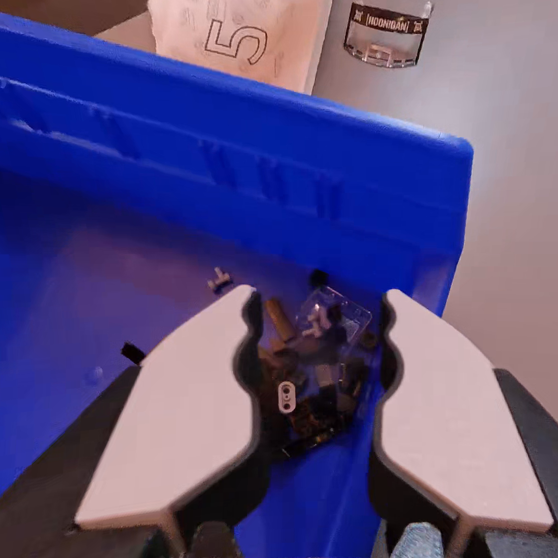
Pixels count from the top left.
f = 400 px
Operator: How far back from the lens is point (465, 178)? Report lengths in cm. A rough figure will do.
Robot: 12
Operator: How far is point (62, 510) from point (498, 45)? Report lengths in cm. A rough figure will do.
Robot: 31
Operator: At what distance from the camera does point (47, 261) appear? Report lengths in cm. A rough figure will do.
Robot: 24
